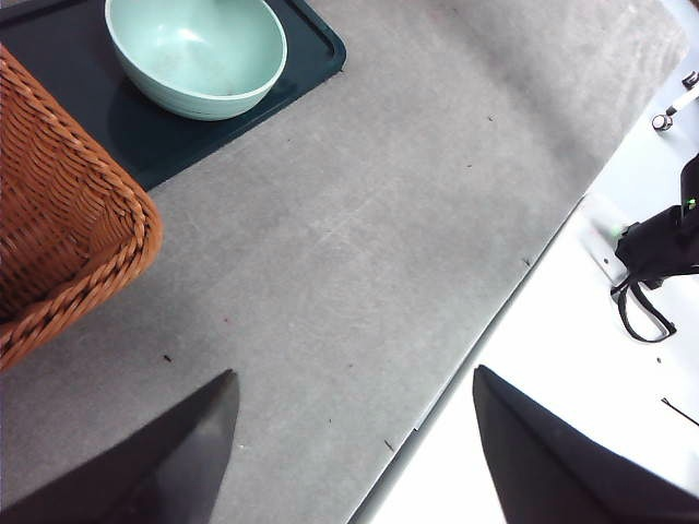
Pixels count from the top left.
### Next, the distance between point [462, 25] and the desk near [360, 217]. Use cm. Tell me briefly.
The estimated distance from the desk near [360, 217] to point [462, 25] is 30.1 centimeters.

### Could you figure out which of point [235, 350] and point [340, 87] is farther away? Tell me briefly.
For point [235, 350] versus point [340, 87], the deeper object is point [340, 87].

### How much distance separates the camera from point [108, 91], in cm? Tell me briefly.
In this image, the depth of point [108, 91] is roughly 36.3 centimeters.

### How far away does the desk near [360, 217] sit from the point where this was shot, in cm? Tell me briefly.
Looking through the camera, the desk near [360, 217] is about 40.8 centimeters away.

